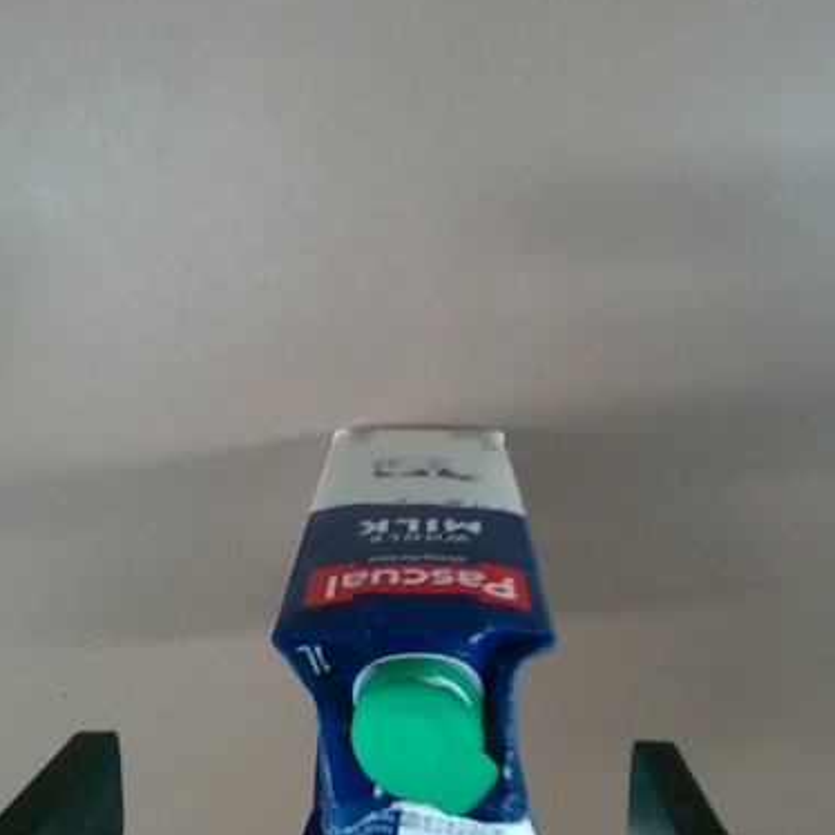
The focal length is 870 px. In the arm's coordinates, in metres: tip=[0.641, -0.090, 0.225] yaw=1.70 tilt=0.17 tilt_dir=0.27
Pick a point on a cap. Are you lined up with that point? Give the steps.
Cap: pixel (416, 731)
Where the gripper would land: (381, 709)
Error right in the picture ≈ 0.008 m
Error up in the picture ≈ -0.005 m
Picture right, in the arm's axes = (cos(yaw), sin(yaw)) = (cos(1.70), sin(1.70)) = (-0.129, 0.992)
Picture up, in the arm's axes = (-sin(yaw), cos(yaw)) = (-0.992, -0.129)
Move = error right · picture right + error up · picture up = 0.008 · (-0.129, 0.992) + (-0.005) · (-0.992, -0.129) = (0.004, 0.009) m
New position = tip + move = (0.641, -0.090) + (0.004, 0.009) = (0.645, -0.081) m
Length of the move = √(0.004² + 0.009²) = 0.010 m
Lined up (within 0.02 m)? 0.010 < 0.02, so yes
